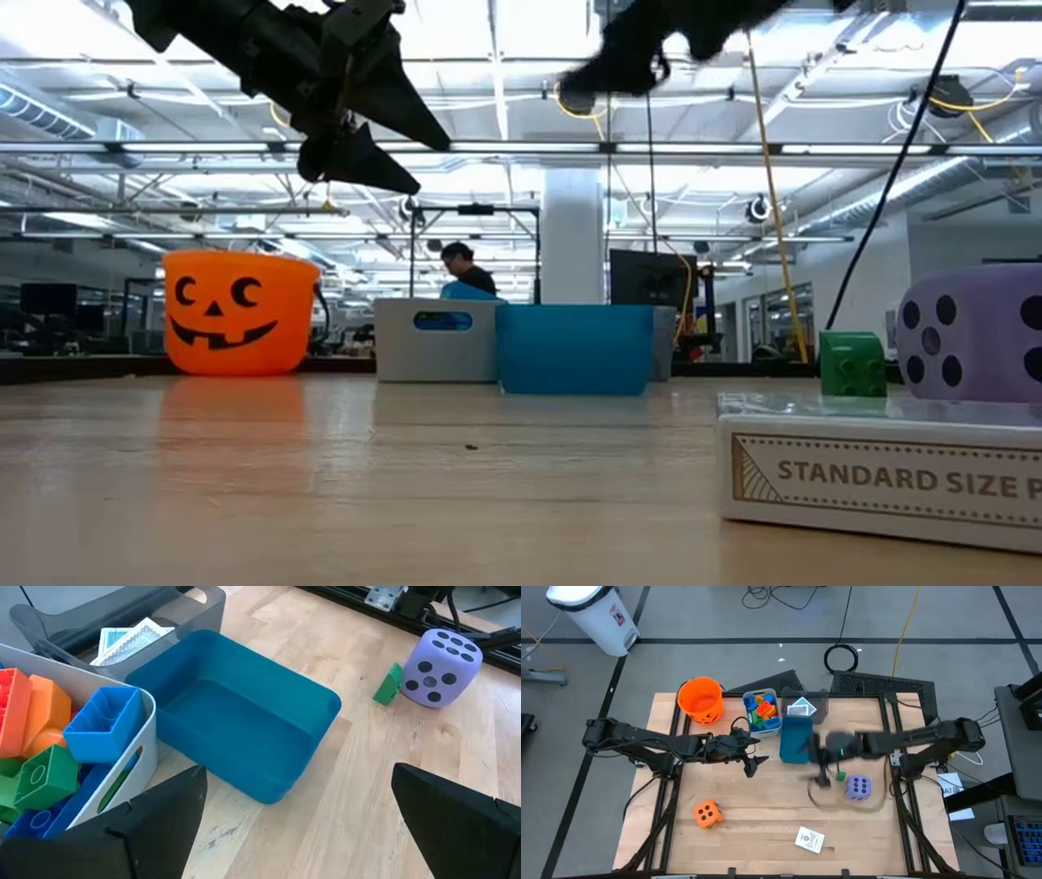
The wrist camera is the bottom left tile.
**Question:** How far must I translate sideways so my jaws align with the purple die located at (440, 666)? Use a full sentence.
**Answer:** The lateral move that lines the hand up with the purple die located at (440, 666) is 210 millimetres right.

**Question:** How far in the gripper's pointing direction does the small green block located at (389, 685) lie beyond the fingertips? Use a full sentence.
**Answer:** Counting only the direction the gripper points, the small green block located at (389, 685) is ahead of the jaw tips by 283 millimetres.

**Question:** Robot, is the blue bin located at (243, 738) under 90 millimetres from your finger tips? Return a boolean.
**Answer:** false

**Question:** Relative to the gripper, is the small green block located at (389, 685) on the left? Return a boolean.
**Answer:** false

**Question:** gripper pushed 350 millimetres where it points... still short of the purple die located at (440, 666)? Return a boolean.
**Answer:** false

